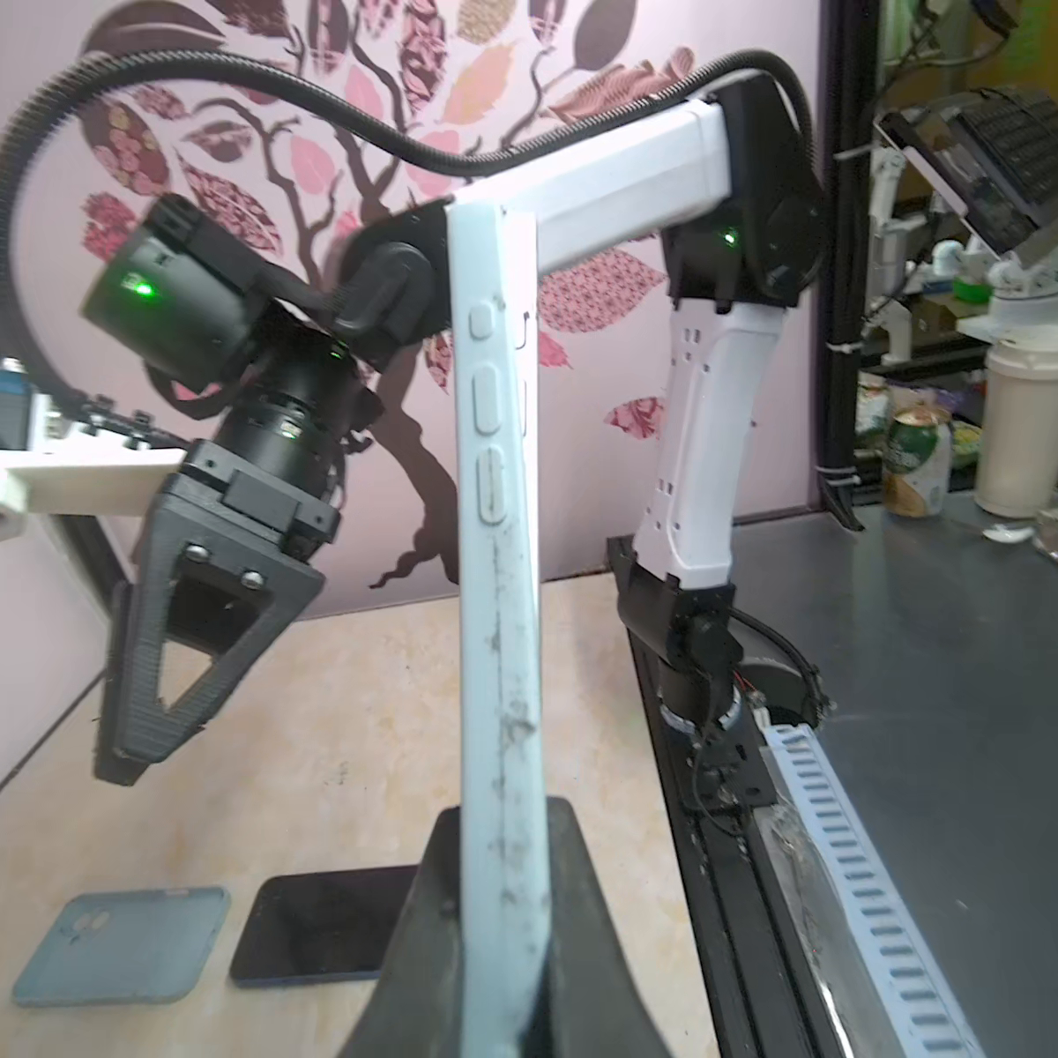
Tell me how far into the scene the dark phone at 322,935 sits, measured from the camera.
43.0 centimeters
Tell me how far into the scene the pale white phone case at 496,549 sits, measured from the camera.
7.7 centimeters
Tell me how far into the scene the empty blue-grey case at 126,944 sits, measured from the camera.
46.3 centimeters
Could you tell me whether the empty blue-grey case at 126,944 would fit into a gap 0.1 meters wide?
Yes
